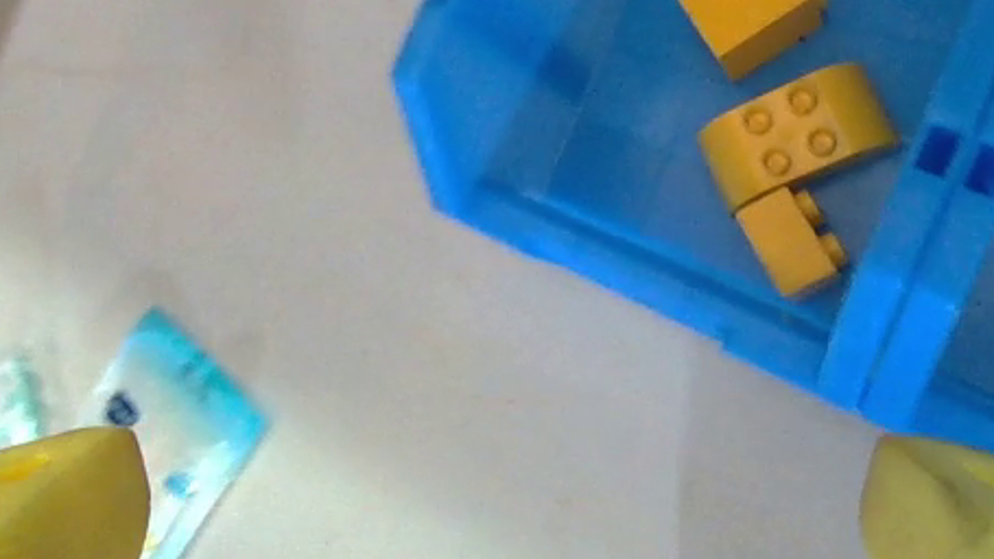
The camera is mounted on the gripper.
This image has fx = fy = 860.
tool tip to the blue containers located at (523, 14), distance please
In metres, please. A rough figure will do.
0.21m
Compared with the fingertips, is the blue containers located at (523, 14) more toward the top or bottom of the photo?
top
